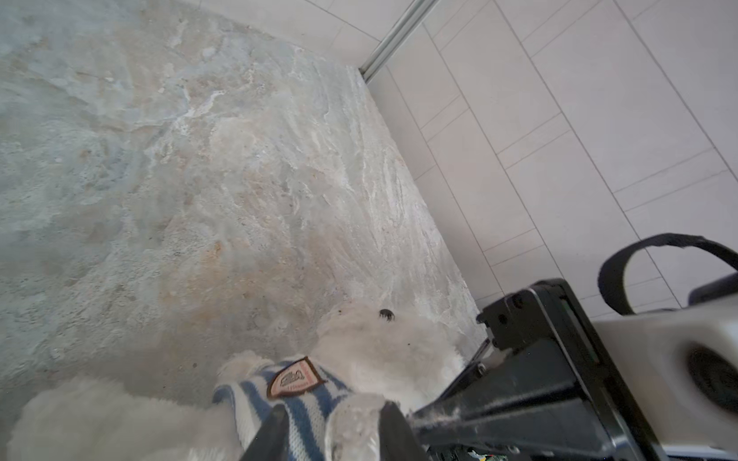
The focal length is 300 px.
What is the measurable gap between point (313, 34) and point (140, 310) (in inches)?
25.63

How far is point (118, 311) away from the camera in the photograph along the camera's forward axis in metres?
0.235

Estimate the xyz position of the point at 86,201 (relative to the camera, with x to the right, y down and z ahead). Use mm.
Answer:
(-266, -26, 251)

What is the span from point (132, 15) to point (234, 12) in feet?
0.669

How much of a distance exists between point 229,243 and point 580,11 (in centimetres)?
73.0

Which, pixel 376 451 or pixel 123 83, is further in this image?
pixel 123 83

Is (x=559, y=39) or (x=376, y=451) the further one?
(x=559, y=39)

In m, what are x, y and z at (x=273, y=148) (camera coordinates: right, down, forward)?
(-0.154, -0.119, 0.461)

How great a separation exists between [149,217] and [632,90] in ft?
2.562

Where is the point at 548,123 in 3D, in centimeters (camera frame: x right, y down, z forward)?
(35.8, -20.1, 66.8)

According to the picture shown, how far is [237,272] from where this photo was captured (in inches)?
13.01

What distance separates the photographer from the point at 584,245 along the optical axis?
2.165 ft

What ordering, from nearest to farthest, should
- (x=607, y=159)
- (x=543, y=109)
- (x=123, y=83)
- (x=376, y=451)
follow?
1. (x=376, y=451)
2. (x=123, y=83)
3. (x=607, y=159)
4. (x=543, y=109)

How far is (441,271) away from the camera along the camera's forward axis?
2.224 ft

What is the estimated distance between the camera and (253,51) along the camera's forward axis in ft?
1.739

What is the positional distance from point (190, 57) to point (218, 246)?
0.930 ft

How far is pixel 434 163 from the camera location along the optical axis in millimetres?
809

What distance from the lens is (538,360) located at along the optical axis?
0.147 metres

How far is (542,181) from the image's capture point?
68.6 cm

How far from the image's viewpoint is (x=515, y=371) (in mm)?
145

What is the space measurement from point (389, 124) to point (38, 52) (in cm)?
71.4

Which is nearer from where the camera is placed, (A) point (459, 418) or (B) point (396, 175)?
(A) point (459, 418)

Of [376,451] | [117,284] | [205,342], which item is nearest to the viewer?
[376,451]
